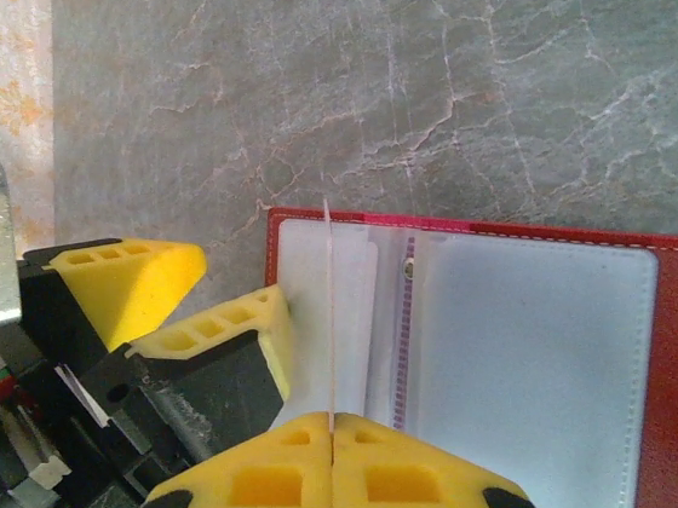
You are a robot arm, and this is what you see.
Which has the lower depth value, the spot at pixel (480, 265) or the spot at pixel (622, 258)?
Closer: the spot at pixel (622, 258)
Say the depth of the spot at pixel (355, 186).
The spot at pixel (355, 186) sits about 16.7 cm away.
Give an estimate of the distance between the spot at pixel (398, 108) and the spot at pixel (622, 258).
roughly 8.0 cm
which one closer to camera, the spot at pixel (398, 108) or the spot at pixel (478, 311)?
The spot at pixel (478, 311) is the nearer one.
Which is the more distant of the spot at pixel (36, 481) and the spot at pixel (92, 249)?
It's the spot at pixel (92, 249).
